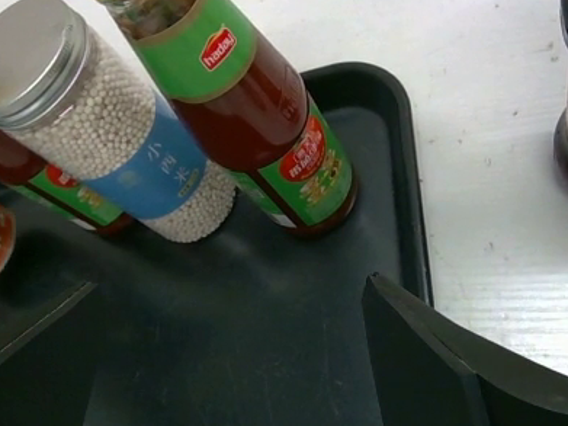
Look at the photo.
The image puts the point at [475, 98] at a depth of 309 mm.
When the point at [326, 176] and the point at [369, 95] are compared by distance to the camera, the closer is the point at [326, 176].
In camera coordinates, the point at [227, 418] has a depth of 288 mm.
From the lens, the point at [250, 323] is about 304 mm away.
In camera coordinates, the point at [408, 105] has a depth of 297 mm.
